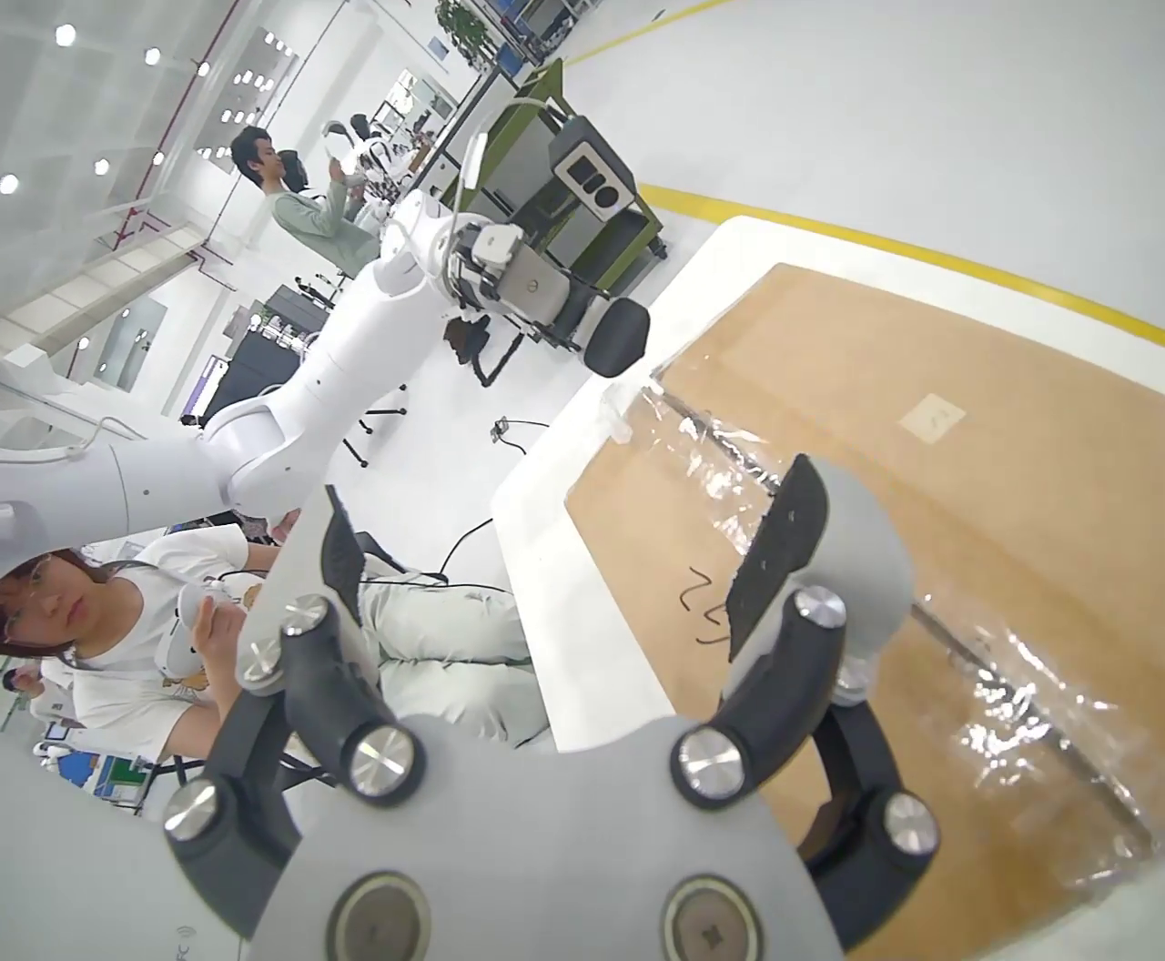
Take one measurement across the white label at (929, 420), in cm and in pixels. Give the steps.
Real span ≈ 2.1 cm
Edges: (915, 434), (949, 402)
Span in pixels = sqrt((949 - 915)^2 + (434 - 402)^2) = 47 px
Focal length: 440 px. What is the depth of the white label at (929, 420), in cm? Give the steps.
Distance = focal length * real span / span in pixels = 440 * 2.1 / 47 = 19.7 cm
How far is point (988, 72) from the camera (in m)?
1.019
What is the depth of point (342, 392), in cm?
42.4
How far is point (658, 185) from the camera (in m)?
2.073
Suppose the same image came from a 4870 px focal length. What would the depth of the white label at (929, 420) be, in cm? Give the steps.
Distance = focal length * real span / span in pixels = 4870 * 2.1 / 47 = 217.6 cm
